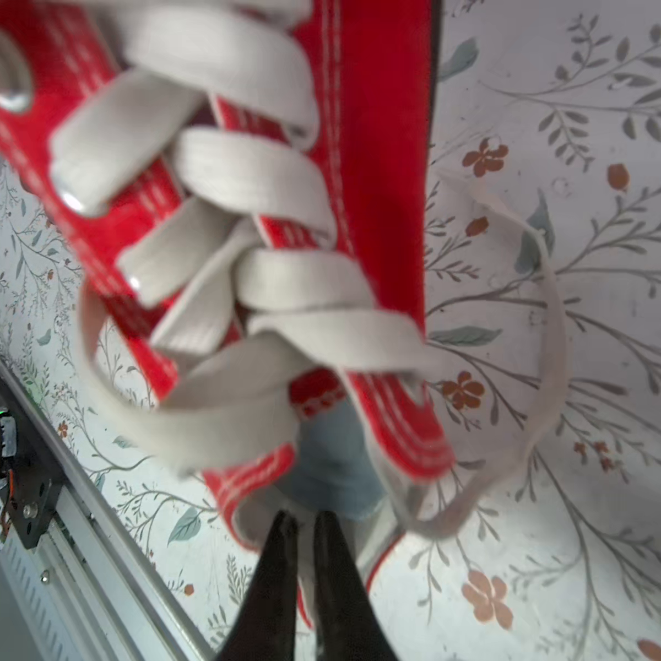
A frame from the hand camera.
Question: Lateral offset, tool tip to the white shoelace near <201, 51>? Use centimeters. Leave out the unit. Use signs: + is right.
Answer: -1.4

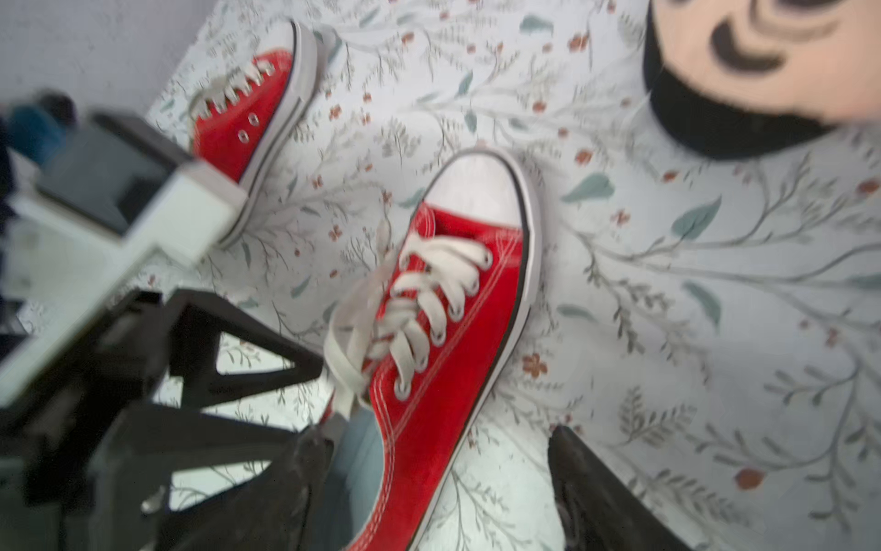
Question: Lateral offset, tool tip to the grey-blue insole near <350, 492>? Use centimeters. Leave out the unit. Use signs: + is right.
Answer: -4.1

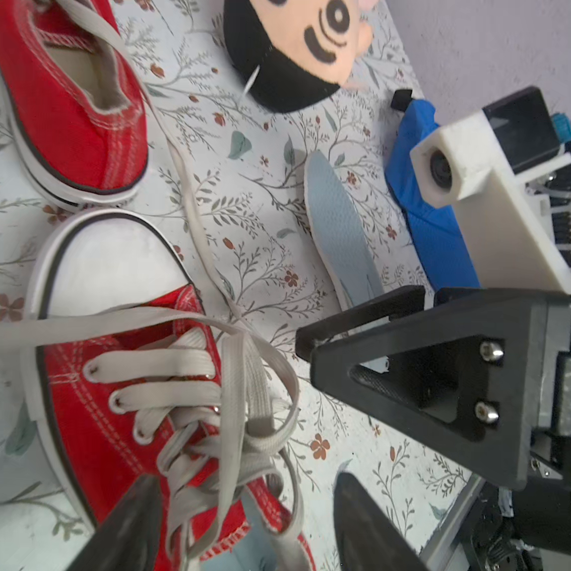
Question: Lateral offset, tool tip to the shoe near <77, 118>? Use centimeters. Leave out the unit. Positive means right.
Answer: -7.7

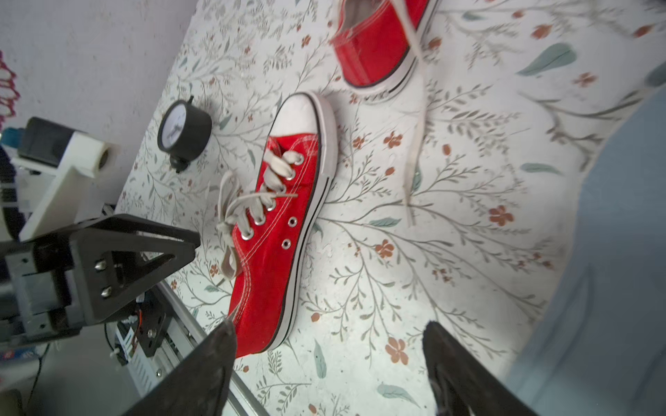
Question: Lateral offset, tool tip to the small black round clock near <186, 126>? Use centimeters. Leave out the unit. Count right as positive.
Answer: -22.2

